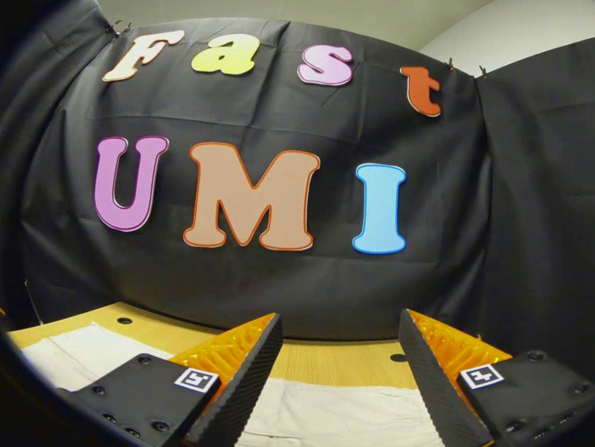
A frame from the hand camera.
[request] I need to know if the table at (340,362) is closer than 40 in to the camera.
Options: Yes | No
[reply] Yes
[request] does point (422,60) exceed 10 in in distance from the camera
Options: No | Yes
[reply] Yes
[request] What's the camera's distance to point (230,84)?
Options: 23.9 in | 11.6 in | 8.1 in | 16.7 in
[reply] 23.9 in
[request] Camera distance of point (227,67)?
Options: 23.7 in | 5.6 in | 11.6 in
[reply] 23.7 in
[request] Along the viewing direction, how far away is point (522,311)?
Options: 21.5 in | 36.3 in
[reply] 21.5 in
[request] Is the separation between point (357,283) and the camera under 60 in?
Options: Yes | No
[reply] Yes
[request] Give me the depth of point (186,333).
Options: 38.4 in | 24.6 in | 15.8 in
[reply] 24.6 in
